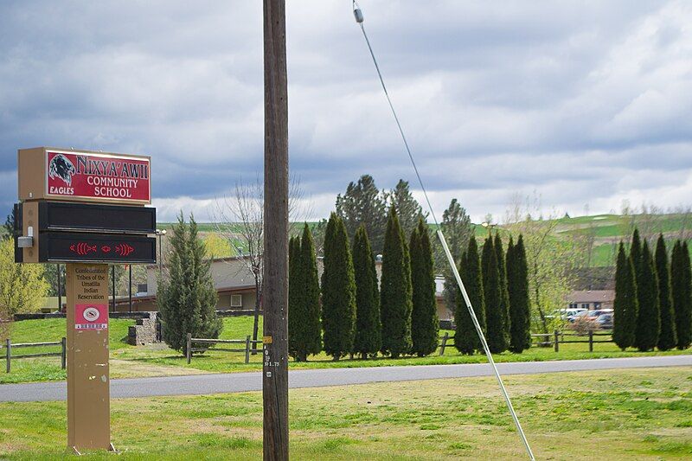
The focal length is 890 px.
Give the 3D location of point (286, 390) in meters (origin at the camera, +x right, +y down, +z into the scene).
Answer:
(-0.67, 1.82, 10.13)

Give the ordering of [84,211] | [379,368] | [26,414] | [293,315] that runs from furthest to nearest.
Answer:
[293,315] → [379,368] → [26,414] → [84,211]

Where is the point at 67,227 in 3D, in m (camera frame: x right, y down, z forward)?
(-4.15, -0.05, 13.27)

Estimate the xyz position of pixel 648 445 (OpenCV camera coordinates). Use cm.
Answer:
(473, 337, 1394)

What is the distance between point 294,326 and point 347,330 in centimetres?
221

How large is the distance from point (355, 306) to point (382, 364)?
183 inches

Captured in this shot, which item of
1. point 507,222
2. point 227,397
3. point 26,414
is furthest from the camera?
point 507,222

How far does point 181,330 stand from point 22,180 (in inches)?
1096

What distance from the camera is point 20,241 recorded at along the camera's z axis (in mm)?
13133

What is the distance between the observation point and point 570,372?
2872 centimetres

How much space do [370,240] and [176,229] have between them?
34.3m

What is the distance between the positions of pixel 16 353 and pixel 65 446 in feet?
108

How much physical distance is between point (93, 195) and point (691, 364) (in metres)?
24.5

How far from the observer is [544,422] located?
17.0m

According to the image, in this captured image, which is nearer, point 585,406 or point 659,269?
point 585,406

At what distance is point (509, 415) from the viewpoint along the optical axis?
18094 mm

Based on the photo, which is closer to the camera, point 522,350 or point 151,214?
point 151,214

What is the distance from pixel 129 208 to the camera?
14.0m

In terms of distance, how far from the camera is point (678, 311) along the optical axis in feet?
141

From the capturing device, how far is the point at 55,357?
119 feet

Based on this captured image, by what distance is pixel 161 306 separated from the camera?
40406mm

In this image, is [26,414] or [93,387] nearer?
[93,387]

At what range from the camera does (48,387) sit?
78.8 ft
